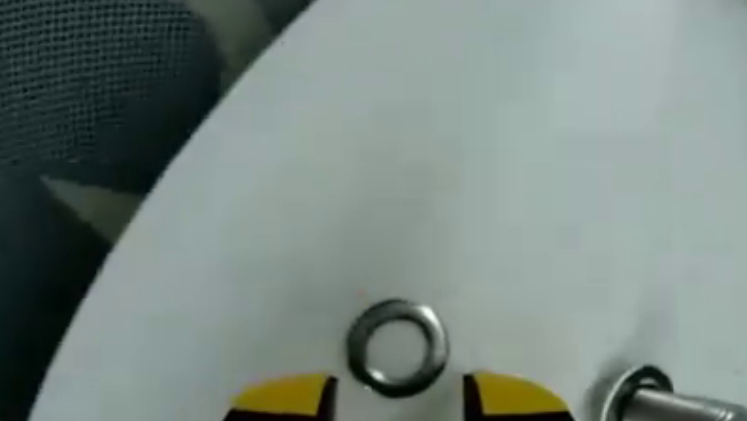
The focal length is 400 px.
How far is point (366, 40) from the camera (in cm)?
17.5
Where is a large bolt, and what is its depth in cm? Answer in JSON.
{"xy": [646, 414], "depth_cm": 10.3}
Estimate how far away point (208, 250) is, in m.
0.15
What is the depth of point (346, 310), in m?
0.14
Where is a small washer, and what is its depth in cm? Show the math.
Position in the image: (395, 310)
Endpoints: (348, 348), (448, 348)
Size in pixels = 448 − 348 = 100 px
Actual size ≈ 3.5 cm
Depth = focal length × actual size / size in pixels = 400 × 3.5 / 100 = 14.0 cm
